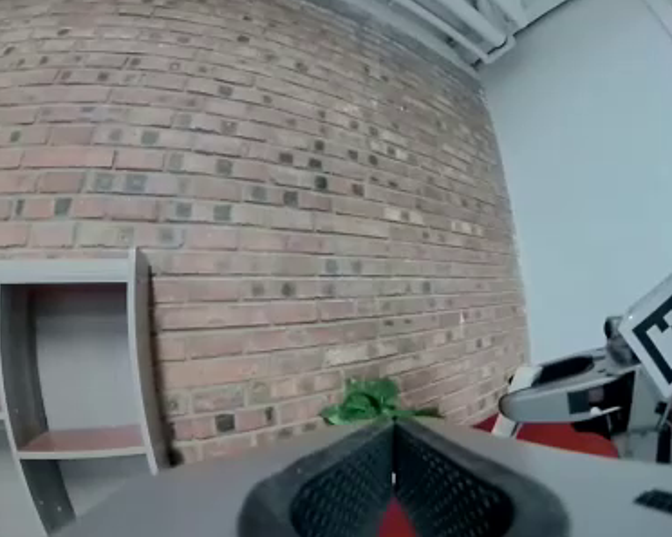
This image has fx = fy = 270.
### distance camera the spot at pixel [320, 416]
approximately 63.9 centimetres

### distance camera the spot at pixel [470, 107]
approximately 124.9 centimetres

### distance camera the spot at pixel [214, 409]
approximately 54.6 centimetres

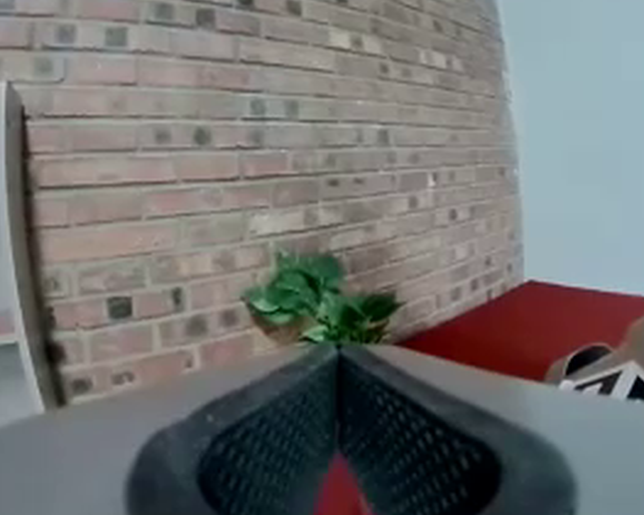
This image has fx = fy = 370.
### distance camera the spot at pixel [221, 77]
approximately 63.6 centimetres

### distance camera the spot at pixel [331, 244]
approximately 83.7 centimetres

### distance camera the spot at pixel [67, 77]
approximately 49.1 centimetres

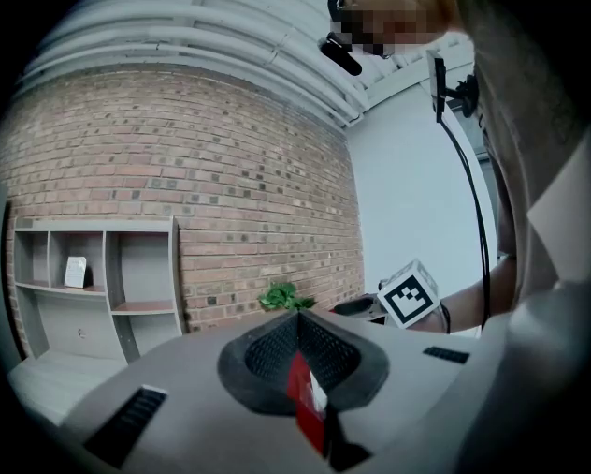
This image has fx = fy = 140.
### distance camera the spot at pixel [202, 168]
approximately 58.5 centimetres

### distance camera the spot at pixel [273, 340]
approximately 7.6 centimetres

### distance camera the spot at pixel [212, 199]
approximately 61.0 centimetres

